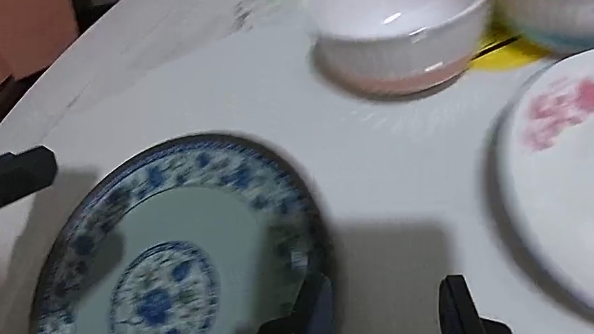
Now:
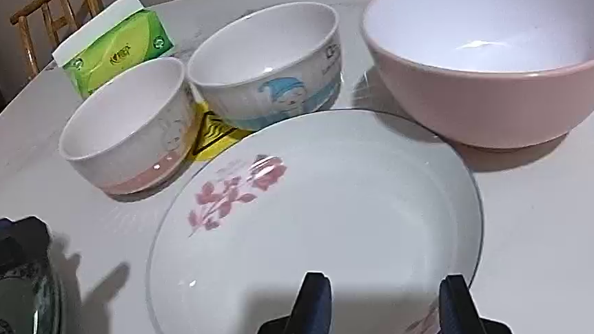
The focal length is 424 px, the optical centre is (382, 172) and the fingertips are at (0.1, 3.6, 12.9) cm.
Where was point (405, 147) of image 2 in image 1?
out of view
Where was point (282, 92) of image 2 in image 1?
out of view
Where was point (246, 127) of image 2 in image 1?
[543, 42]
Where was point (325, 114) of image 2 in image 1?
out of view
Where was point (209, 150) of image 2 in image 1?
[485, 59]
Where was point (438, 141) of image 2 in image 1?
out of view
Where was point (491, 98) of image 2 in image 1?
out of view
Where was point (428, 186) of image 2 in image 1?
out of view
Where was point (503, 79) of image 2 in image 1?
out of view
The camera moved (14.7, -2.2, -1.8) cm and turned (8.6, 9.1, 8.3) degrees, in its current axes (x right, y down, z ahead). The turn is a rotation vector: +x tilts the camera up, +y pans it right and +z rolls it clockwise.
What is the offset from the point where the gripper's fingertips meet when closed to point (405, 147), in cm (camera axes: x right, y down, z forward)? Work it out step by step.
In image 1: out of view, so can't triangulate
Estimated depth ≈ 23.2 cm
Right of the camera = (x - centre x) · depth / focal length = (405 - 382) · 23.2 / 424 = 1.3 cm
Down from the camera = (y - centre y) · depth / focal length = (147 - 172) · 23.2 / 424 = -1.4 cm
Offset = (right, down, depth) - fingertips = (1.3, -1.4, 23.2) - (0.1, 3.6, 12.9) = (1.2, -5.0, 10.3) cm
If I closed now, would that point be between the fingertips? no
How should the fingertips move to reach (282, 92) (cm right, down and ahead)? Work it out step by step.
In image 1: out of view, so can't triangulate
Estimated depth ≈ 25.2 cm
Right of the camera ≈ -6.1 cm
Down from the camera ≈ -4.9 cm
Offset = (right, down, depth) - fingertips = (-6.1, -4.9, 25.2) - (0.1, 3.6, 12.9) = (-6.2, -8.5, 12.3) cm
If I closed now, would that point be between the fingertips? no
